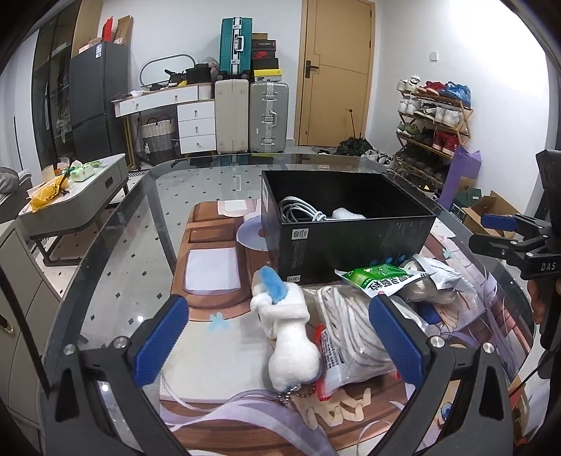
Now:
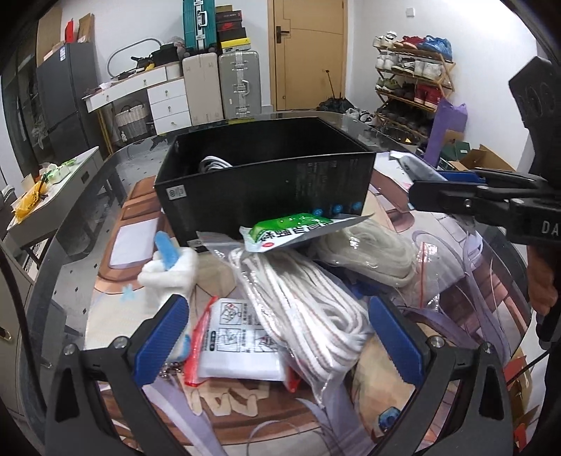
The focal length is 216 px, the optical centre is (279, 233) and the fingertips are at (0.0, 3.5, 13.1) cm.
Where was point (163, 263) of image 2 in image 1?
[271, 296]
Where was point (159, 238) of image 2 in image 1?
[266, 272]
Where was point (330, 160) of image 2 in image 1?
[409, 221]
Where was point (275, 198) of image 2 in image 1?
[365, 247]
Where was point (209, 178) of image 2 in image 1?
[327, 226]
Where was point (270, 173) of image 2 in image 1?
[371, 229]
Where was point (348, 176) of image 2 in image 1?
[416, 234]
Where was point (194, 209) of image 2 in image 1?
[306, 250]
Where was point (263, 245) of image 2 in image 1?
[377, 292]
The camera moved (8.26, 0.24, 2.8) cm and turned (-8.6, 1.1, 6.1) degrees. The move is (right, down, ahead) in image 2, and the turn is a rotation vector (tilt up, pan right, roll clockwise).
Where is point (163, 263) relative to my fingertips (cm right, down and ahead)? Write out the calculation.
Match in image 1: (271, 296)
Lens distortion: too large to triangulate
Estimated depth ≈ 14.2 cm
Right of the camera ≈ -8.5 cm
Down from the camera ≈ 2.2 cm
From the fingertips = (right, down, depth) - fingertips = (-8.5, 2.2, 14.2) - (0.0, 3.5, 13.1) = (-8.5, -1.3, 1.1) cm
Would the fingertips close on that exact spot? no
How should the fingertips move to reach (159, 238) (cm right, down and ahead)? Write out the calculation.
Match in image 1: (266, 272)
Lens distortion: too large to triangulate
Estimated depth ≈ 14.9 cm
Right of the camera ≈ -9.3 cm
Down from the camera ≈ 0.4 cm
From the fingertips = (right, down, depth) - fingertips = (-9.3, 0.4, 14.9) - (0.0, 3.5, 13.1) = (-9.3, -3.1, 1.8) cm
Would the fingertips close on that exact spot? no
